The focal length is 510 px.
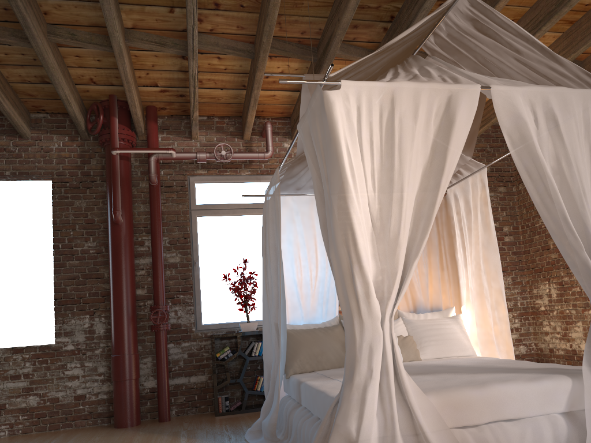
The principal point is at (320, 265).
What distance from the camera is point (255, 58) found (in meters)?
4.55

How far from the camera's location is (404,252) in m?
2.50

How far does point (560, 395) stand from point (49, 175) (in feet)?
17.5

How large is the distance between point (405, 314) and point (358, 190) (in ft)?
8.43

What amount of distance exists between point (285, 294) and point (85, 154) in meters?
2.87

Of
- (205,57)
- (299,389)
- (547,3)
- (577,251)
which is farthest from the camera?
(205,57)

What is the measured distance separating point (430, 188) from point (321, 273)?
2.18 metres

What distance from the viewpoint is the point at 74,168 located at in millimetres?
5535

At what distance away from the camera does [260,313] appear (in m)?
5.91

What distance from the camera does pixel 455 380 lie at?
2954 millimetres

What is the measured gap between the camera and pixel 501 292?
4324 mm

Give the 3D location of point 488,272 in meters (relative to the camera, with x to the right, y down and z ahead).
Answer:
(1.46, 0.06, 4.43)

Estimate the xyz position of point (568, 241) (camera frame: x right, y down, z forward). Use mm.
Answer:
(1353, -129, 2786)

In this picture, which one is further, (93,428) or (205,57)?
(93,428)

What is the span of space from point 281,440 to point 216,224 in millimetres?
2934

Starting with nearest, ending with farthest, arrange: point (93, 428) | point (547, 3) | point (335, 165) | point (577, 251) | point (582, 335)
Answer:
point (335, 165)
point (577, 251)
point (547, 3)
point (93, 428)
point (582, 335)

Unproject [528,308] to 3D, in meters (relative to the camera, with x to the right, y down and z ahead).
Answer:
(2.70, 0.56, 6.62)

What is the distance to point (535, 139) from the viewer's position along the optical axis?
273 cm

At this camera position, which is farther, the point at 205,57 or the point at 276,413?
the point at 205,57

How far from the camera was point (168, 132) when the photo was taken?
582 cm

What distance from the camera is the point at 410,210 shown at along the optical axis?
2.55 m

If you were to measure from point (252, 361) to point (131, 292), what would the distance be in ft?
4.95

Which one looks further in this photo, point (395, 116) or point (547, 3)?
point (547, 3)
